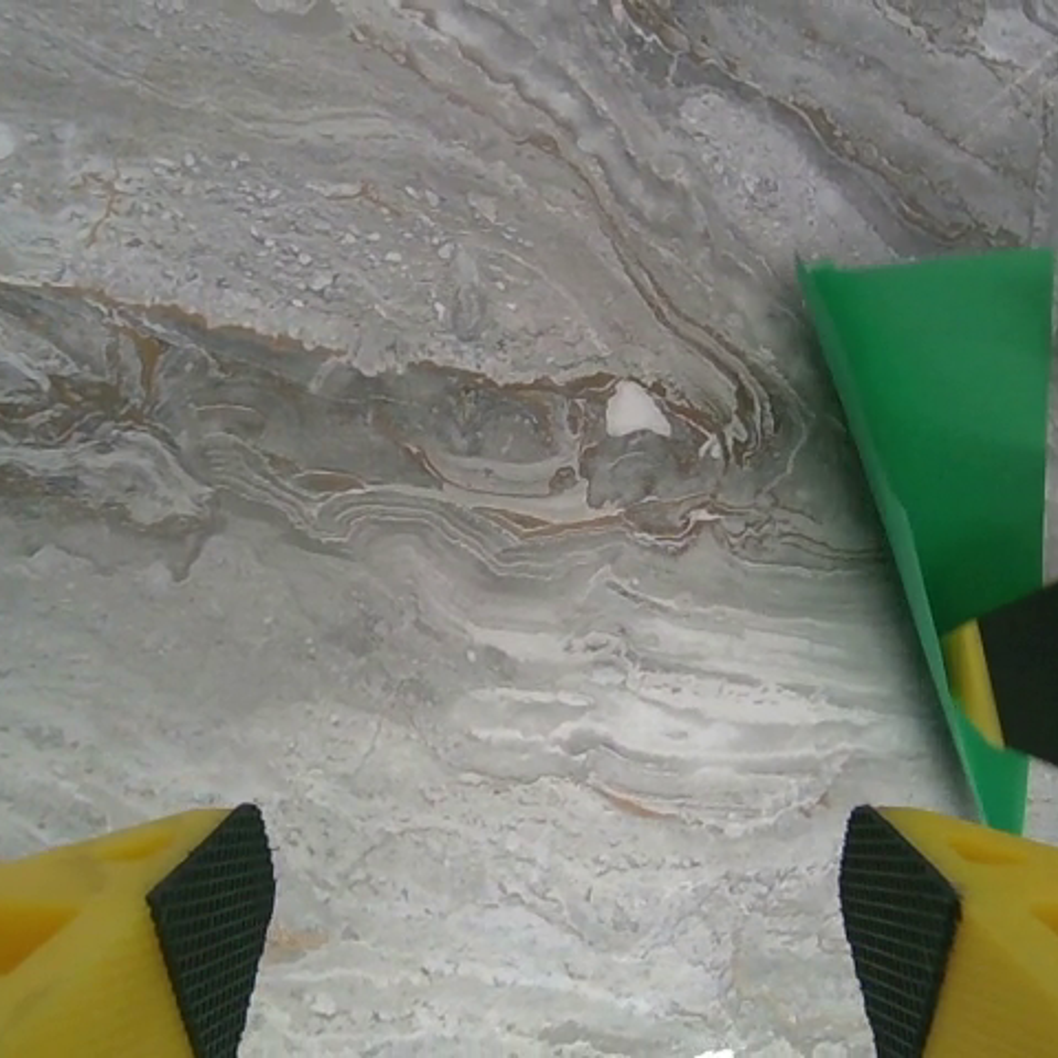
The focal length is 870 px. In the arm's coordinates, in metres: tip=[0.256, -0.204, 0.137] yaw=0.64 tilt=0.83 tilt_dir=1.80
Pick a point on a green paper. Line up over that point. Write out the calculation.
Green paper: at (937, 347)
Spot straight below the gripper: (348, 821)
Gap right in the picture ≈ 0.177 m
Gap up in the picture ≈ 0.145 m
Picture right, in the arm's axes = (cos(yaw), sin(yaw)) = (cos(0.64), sin(0.64)) = (0.802, 0.597)
Picture up, in the arm's axes = (-sin(yaw), cos(yaw)) = (-0.597, 0.802)
Move = gap right × picture right + gap up × picture up = 0.177 × (0.802, 0.597) + 0.145 × (-0.597, 0.802) = (0.055, 0.222) m
Goal = tip + move = (0.256, -0.204) + (0.055, 0.222) = (0.311, 0.018) m
Length of the move = √(0.055² + 0.222²) = 0.229 m
Already lined up (within 0.02 m)? 0.229 ≥ 0.02, so no
